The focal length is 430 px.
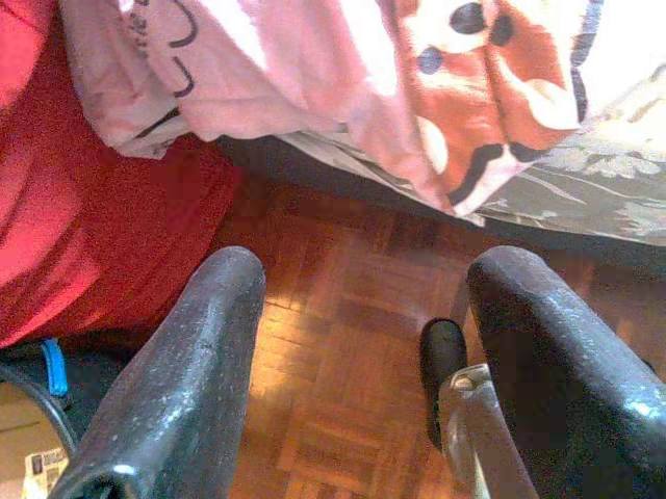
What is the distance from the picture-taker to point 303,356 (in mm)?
689

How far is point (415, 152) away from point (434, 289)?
1.428 ft

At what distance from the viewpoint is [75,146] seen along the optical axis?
39.0 centimetres

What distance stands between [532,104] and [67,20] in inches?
13.85

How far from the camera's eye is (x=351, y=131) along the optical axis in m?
0.300

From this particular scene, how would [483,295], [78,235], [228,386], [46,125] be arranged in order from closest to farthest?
1. [228,386]
2. [483,295]
3. [46,125]
4. [78,235]

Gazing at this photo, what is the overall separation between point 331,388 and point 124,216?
1.332ft

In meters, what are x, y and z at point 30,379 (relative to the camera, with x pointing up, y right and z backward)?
(-0.127, -0.292, -0.406)

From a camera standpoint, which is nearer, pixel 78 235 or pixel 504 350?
pixel 504 350

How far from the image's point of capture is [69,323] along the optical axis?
0.467 m

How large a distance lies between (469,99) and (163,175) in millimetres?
392

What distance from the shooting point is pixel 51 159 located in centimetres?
36.9

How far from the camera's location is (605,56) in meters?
0.220

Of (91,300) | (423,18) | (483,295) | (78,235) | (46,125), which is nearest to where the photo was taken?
(483,295)

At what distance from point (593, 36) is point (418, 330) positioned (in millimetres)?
514

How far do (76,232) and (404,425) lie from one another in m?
0.529

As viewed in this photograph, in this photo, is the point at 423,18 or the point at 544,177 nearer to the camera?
the point at 423,18

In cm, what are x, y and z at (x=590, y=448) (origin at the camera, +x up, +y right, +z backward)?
(-2.8, 3.6, -5.8)

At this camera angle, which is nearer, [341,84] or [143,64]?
[341,84]

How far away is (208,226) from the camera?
66.0 centimetres

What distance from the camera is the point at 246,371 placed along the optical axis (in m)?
0.085

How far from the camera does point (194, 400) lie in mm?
57

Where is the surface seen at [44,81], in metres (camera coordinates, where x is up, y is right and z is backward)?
(0.138, -0.235, -0.342)
